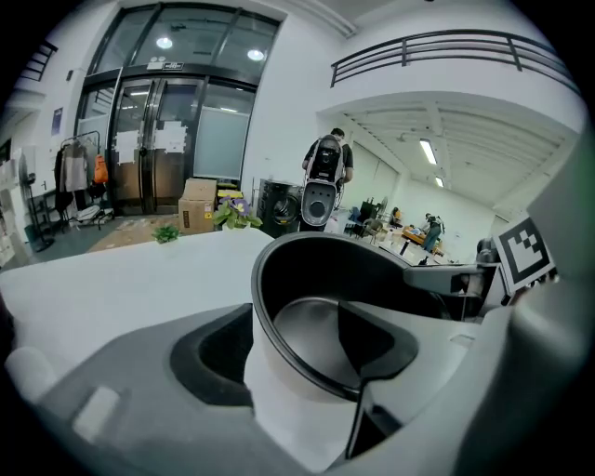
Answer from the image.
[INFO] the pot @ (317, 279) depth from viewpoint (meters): 0.19
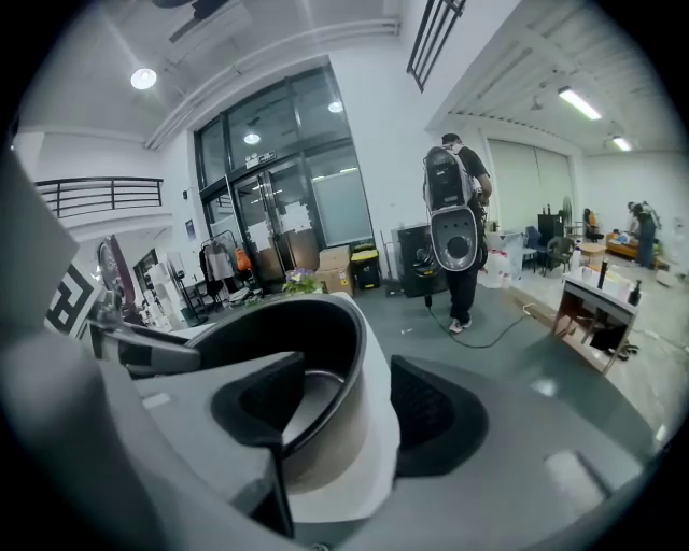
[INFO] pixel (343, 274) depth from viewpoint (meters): 2.19
